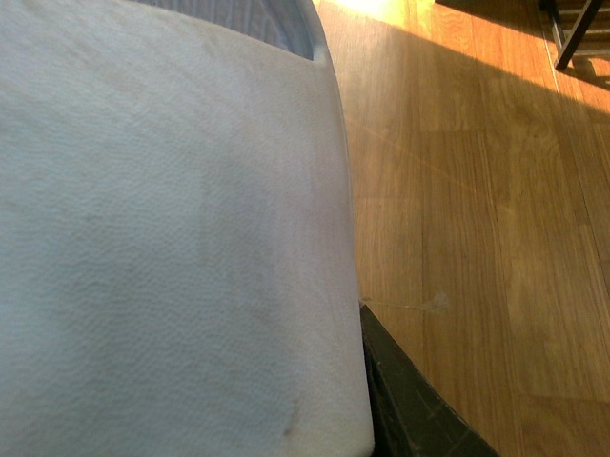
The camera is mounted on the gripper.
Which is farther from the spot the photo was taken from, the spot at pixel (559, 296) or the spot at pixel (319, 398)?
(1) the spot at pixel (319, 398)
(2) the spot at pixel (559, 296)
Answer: 2
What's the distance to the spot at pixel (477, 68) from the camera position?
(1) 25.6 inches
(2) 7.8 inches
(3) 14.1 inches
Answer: 1
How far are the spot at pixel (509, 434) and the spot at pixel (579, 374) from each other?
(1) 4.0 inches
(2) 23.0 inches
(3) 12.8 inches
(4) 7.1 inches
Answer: 1
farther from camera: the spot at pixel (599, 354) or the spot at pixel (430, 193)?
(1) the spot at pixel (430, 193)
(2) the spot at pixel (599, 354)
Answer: 1
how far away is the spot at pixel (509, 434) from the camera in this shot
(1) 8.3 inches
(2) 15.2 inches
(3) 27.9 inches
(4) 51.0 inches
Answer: 2
